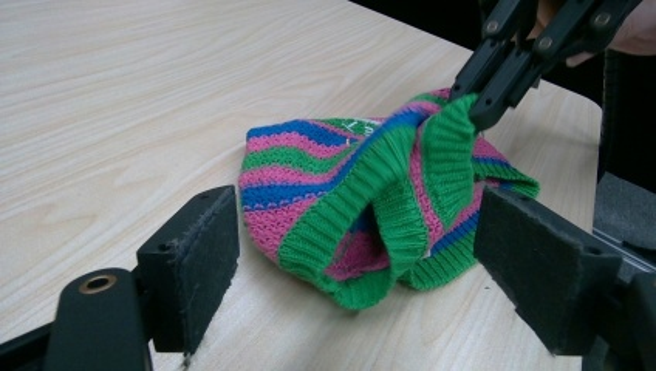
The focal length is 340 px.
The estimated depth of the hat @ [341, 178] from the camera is 0.162 meters.
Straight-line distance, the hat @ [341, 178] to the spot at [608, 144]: 0.305 meters.
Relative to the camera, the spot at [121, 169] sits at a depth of 0.200 meters.
